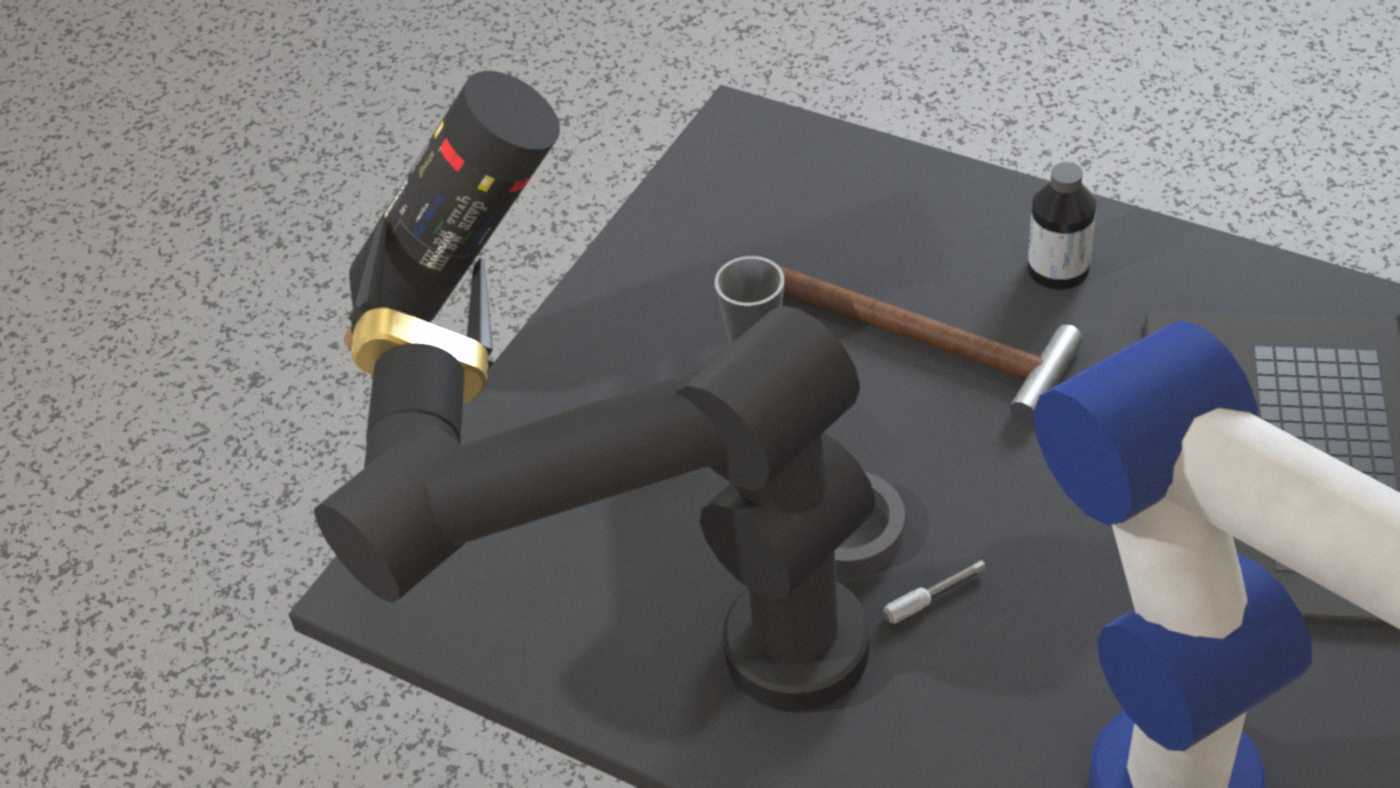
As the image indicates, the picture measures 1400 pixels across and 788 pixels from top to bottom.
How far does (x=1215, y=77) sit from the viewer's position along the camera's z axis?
3167 mm

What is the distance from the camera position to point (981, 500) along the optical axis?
1.726 metres

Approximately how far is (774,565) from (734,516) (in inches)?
1.90

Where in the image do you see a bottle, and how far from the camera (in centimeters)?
[458,192], 157.4 centimeters

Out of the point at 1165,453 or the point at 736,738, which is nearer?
the point at 1165,453

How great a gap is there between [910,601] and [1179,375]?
44.7 centimetres

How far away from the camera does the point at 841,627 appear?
1.603 meters

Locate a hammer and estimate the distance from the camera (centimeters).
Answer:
(949, 338), 183.1 centimeters

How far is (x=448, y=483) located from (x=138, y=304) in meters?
1.755

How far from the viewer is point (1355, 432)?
68.07 inches

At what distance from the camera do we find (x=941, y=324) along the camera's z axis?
6.042 feet

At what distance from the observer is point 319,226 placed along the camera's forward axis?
121.66 inches

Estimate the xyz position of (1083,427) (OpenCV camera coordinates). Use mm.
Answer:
(253, 22, 1257)

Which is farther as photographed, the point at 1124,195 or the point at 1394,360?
the point at 1124,195

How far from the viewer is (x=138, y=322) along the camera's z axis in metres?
2.973

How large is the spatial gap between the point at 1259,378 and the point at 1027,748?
1.503 ft

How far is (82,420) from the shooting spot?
9.325ft

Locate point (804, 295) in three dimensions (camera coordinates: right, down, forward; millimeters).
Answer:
(104, -98, 1895)

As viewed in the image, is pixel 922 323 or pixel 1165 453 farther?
pixel 922 323
